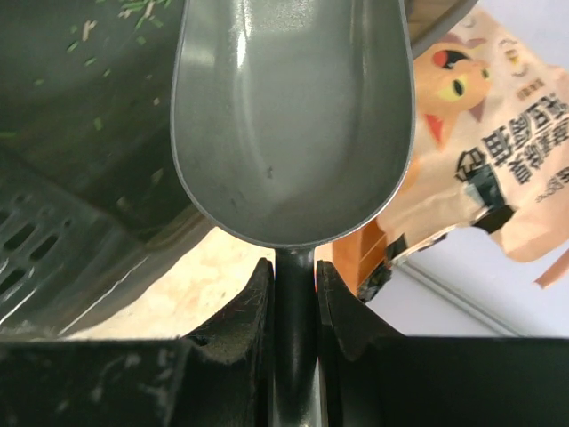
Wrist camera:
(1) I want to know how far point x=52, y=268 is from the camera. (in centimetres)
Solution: About 15 centimetres from the camera.
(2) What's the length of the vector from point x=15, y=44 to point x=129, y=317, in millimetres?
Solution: Looks like 219 millimetres.
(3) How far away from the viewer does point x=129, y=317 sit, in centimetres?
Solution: Its depth is about 33 centimetres.
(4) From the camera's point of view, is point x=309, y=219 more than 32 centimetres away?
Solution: No
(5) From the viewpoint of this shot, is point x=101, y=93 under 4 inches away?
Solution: No
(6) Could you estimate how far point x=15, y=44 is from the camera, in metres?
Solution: 0.18 metres, roughly.
